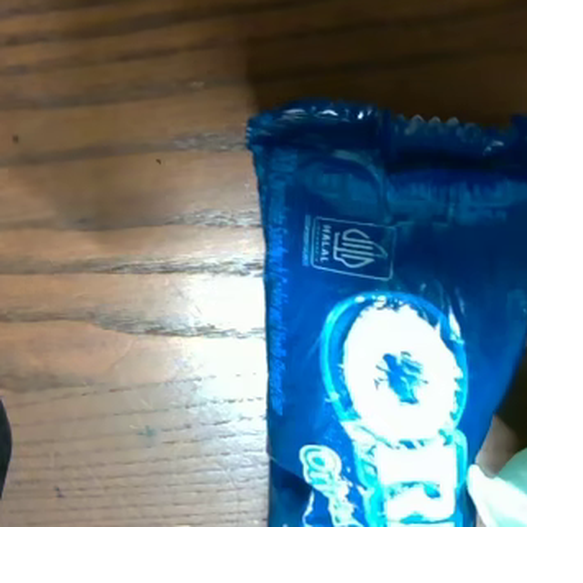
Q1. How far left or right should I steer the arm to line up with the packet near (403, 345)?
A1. 0.026 meters right

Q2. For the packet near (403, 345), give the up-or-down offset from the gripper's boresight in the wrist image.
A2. 0.010 meters up

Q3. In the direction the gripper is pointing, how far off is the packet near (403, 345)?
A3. about 0.010 meters

